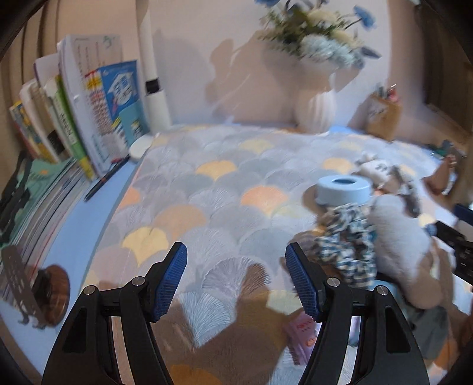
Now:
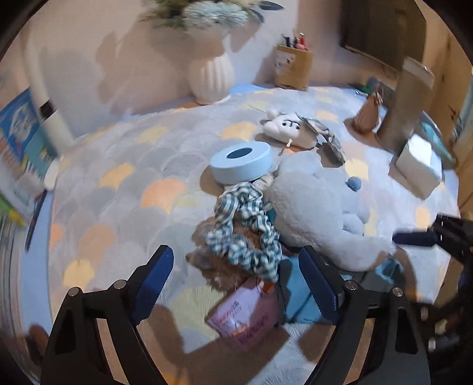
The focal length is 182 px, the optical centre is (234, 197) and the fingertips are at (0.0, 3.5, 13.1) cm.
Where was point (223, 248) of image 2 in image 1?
[331, 252]
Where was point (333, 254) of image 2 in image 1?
[410, 283]
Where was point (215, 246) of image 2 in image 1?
[324, 250]
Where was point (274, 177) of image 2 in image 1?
[371, 209]
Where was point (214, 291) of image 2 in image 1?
[297, 298]
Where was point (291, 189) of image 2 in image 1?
[393, 217]
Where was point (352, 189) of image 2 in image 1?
[428, 234]
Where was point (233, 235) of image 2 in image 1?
[342, 243]
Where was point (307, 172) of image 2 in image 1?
[399, 210]
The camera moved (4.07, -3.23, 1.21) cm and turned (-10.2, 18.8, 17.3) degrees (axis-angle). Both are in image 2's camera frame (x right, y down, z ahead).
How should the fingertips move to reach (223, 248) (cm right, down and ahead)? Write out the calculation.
Match in image 1: (331, 252)
Lens distortion: large, but it has little effect on this depth
Without the rotation = (331, 252) rotated by (10.2, -18.8, -17.3) degrees = (268, 196)
Parallax in y = 196 − 248 = -52 px
Pixels from centre = 196 − 197 = -1 px
Depth = (focal length × move down − pixels from centre × move ahead) / parallax = (182 × (-3.23) − (-1) × 1.21) / (-52) = (-587.86 − (-1.21)) / (-52) = -586.65 / (-52) = 11.3 cm
Right of the camera = (x − centre x) × depth / focal length = (223 − 234) × 11.3 / 182 = -0.7 cm
Down from the camera = (y − centre y) × depth / focal length = (248 − 197) × 11.3 / 182 = 3.2 cm
Offset = (right, down, depth) − fingertips = (-0.7, 3.2, 11.3) − (0.0, 3.5, 13.1) = (-0.7, -0.3, -1.8) cm
Would closing now pinch that exact spot? yes
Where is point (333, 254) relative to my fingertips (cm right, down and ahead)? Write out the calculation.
Match in image 1: (410, 283)
Lens distortion: large, but it has little effect on this depth
Without the rotation = (410, 283) rotated by (10.2, -18.8, -17.3) degrees = (325, 199)
Parallax in y = 199 − 254 = -55 px
Pixels from centre = 199 − 197 = 2 px
Depth = (focal length × move down − pixels from centre × move ahead) / parallax = (182 × (-3.23) − 2 × 1.21) / (-55) = (-587.86 − 2.42) / (-55) = -590.28 / (-55) = 10.7 cm
Right of the camera ≈ 6.8 cm
Down from the camera ≈ 3.9 cm
Offset = (right, down, depth) − fingertips = (6.8, 3.9, 10.7) − (0.0, 3.5, 13.1) = (6.8, 0.4, -2.4) cm
Would closing now pinch that exact spot? no
